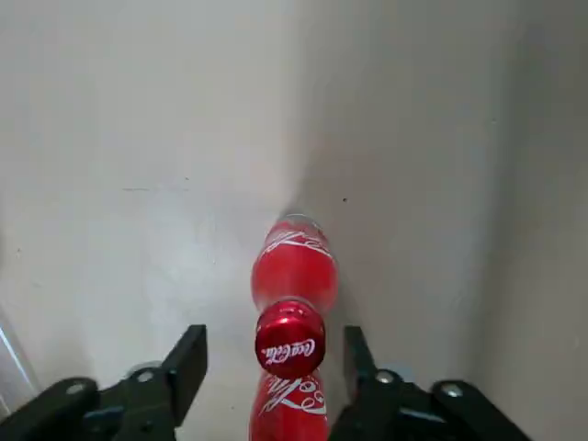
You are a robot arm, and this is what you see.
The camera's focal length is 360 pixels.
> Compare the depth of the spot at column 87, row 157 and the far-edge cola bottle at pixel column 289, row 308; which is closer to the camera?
the far-edge cola bottle at pixel column 289, row 308
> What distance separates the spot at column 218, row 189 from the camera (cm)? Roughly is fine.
about 31 cm
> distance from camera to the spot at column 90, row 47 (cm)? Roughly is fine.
about 29 cm
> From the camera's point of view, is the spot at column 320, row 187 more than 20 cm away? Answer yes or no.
yes
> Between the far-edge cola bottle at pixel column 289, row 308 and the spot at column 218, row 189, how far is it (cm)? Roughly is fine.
about 19 cm
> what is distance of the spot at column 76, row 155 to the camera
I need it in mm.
about 307 mm
